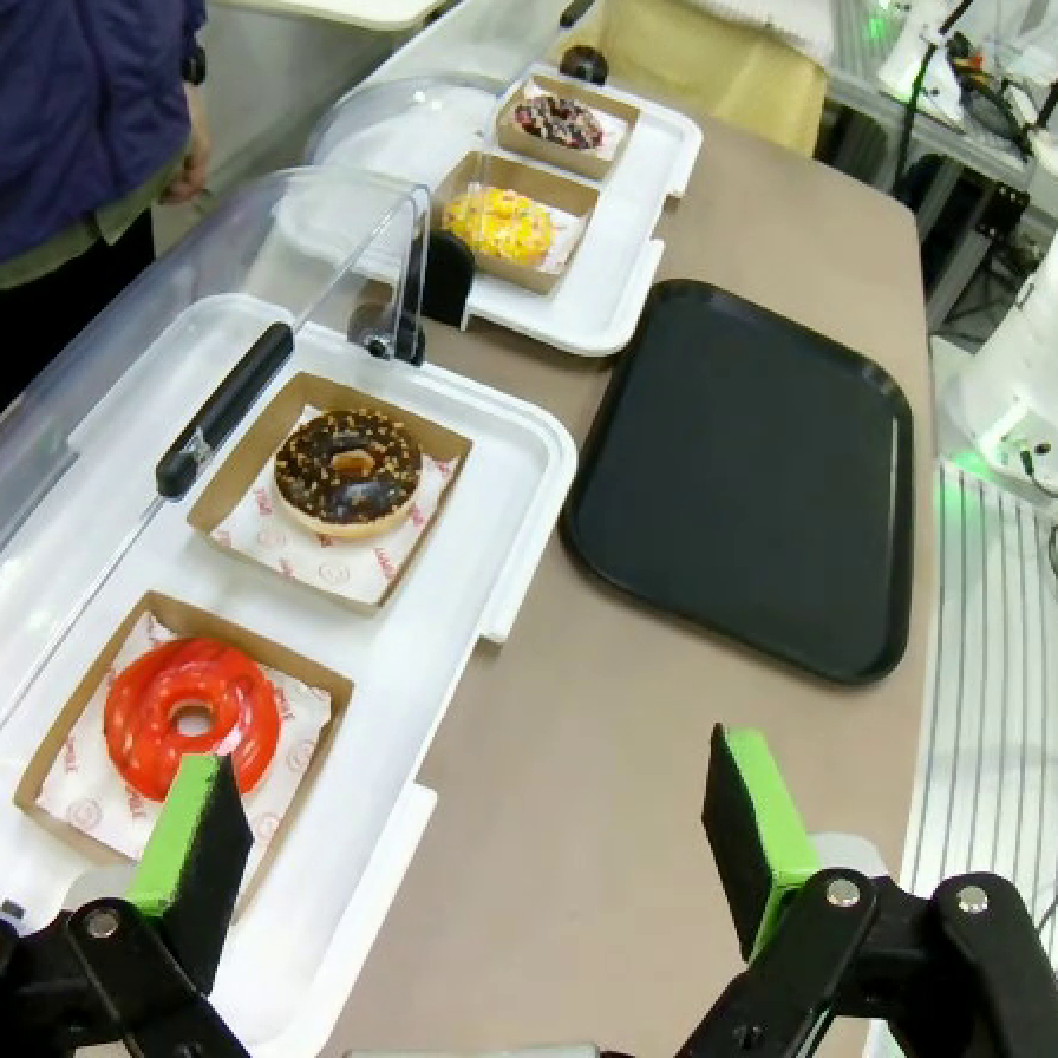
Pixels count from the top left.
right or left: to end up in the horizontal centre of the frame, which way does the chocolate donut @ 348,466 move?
right

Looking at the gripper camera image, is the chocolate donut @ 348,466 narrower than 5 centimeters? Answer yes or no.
no

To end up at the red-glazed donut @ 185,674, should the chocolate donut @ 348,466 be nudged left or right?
left

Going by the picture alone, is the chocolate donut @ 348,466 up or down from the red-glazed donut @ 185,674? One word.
up

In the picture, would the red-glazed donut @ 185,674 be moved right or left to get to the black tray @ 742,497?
right

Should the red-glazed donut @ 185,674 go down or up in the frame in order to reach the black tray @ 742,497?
up

